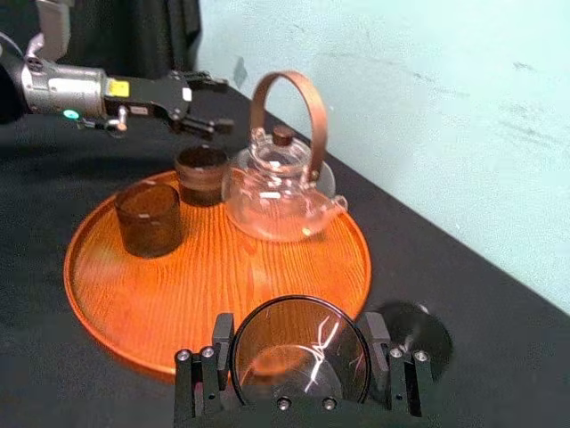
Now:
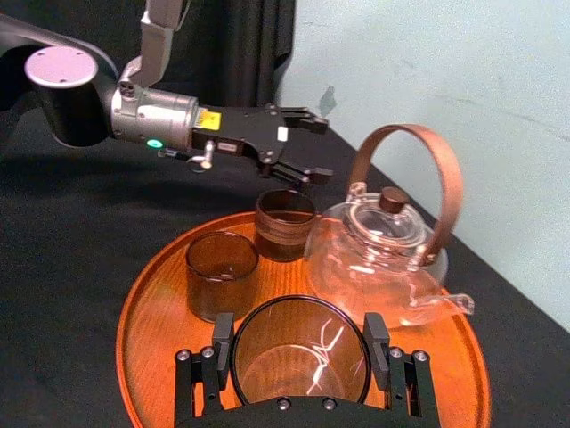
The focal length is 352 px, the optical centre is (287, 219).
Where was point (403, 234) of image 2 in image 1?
[294, 161]
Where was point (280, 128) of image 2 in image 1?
[184, 90]
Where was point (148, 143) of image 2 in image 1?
[64, 114]
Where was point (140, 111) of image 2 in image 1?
[51, 84]
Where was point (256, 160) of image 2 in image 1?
[167, 118]
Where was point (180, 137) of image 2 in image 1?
[94, 106]
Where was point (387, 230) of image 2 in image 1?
[282, 160]
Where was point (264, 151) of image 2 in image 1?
[172, 109]
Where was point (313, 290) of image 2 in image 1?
[234, 223]
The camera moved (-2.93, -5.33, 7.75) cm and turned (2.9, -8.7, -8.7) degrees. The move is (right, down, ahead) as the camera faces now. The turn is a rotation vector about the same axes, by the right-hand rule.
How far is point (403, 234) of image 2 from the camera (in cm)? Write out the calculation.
In image 1: (294, 161)
Lens distortion: small
Corrected for the turn = (294, 161) rotated by (-2.9, 8.7, 8.7) degrees = (355, 184)
Parallax in y = 184 - 234 = -50 px
Pixels from centre = 184 - 219 = -35 px
Depth = (focal length * move down - pixels from centre * move ahead) / parallax = (352 * (-5.33) - (-35) * 7.75) / (-50) = (-1876.16 - (-271.25)) / (-50) = -1604.91 / (-50) = 32.1 cm
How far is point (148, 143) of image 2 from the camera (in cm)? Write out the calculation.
In image 1: (64, 114)
Lens distortion: small
Corrected for the turn = (64, 114) rotated by (-2.9, 8.7, 8.7) degrees = (150, 114)
Parallax in y = 114 - 143 = -29 px
Pixels from centre = 114 - 219 = -105 px
Depth = (focal length * move down - pixels from centre * move ahead) / parallax = (352 * (-5.33) - (-105) * 7.75) / (-29) = (-1876.16 - (-813.75)) / (-29) = -1062.41 / (-29) = 36.6 cm
